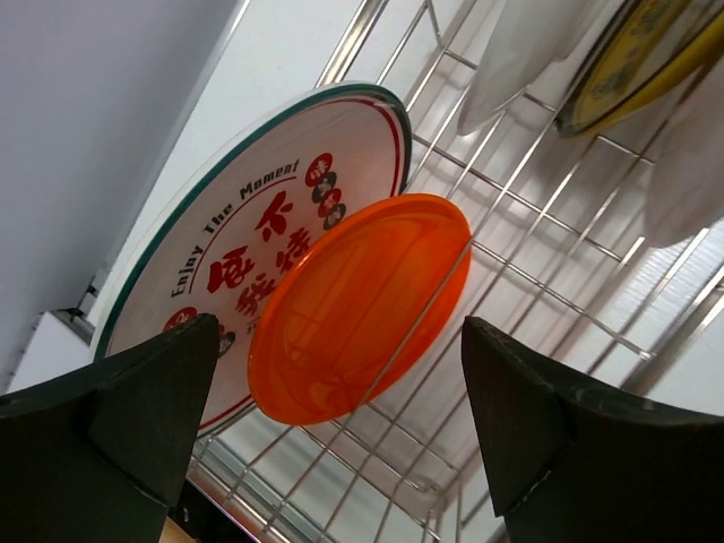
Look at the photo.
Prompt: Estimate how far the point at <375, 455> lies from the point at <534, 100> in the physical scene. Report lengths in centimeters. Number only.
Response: 27.5

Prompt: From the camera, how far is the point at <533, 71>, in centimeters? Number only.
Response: 16.0

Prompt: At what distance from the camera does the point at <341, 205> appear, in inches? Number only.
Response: 10.0

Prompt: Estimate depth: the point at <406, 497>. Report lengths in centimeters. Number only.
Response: 34.1

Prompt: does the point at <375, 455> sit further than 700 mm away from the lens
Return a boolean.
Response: false

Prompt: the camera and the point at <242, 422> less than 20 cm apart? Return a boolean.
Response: false

